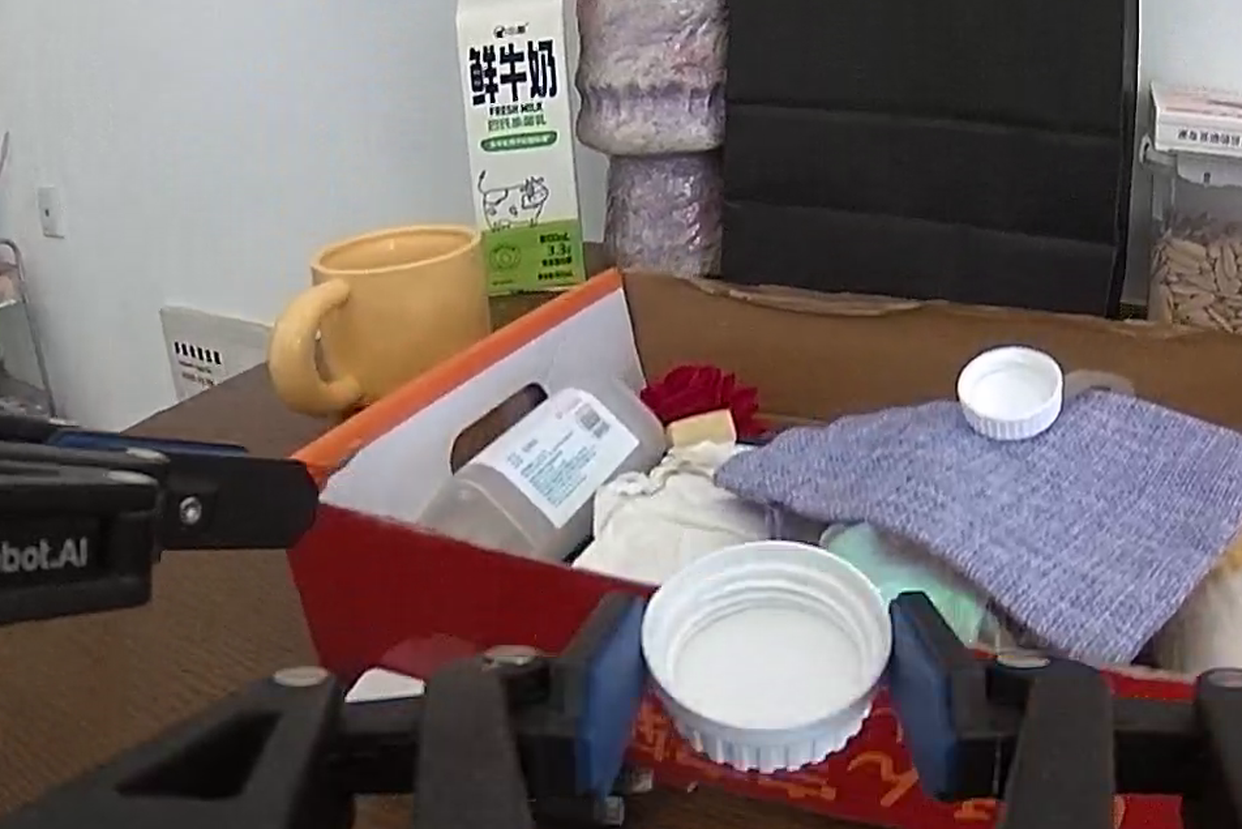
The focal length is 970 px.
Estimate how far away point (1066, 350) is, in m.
0.386
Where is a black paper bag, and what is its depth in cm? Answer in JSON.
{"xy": [928, 31], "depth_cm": 53.7}
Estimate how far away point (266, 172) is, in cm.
99.6
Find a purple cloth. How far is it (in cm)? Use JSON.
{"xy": [1027, 503], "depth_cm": 23.8}
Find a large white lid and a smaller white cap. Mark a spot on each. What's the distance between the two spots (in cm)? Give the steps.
Large white lid: at (766, 650), depth ≈ 13.7 cm
Smaller white cap: at (1009, 393), depth ≈ 26.9 cm
Difference in the image plane ≈ 7.7 cm
Depth difference = 26.9 - 13.7 = 13.2 cm
Distance = √(difference in the image plane² + depth difference²) = √(7.7² + 13.2²) = 15.3 cm
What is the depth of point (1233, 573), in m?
0.234
